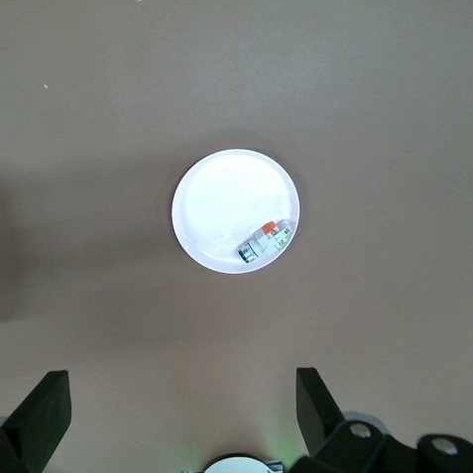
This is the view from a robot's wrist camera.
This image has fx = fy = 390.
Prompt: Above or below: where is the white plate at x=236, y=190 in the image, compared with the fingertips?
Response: above

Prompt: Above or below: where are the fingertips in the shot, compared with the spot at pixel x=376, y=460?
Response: above

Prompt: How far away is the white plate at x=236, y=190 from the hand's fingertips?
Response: 0.419m

